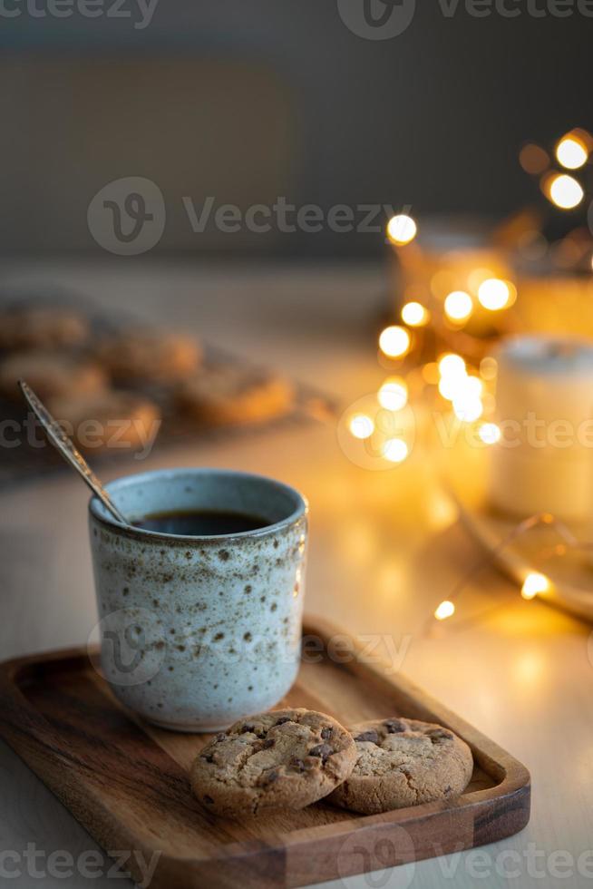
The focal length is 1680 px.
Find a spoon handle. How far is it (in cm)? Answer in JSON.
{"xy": [69, 449], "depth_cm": 63.8}
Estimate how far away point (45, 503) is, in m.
0.87
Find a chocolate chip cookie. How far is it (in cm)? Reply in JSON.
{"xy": [273, 763], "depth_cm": 57.2}
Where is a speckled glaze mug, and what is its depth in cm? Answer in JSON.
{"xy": [199, 598], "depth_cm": 60.8}
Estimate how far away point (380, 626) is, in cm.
74.0
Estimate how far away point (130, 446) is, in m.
0.92
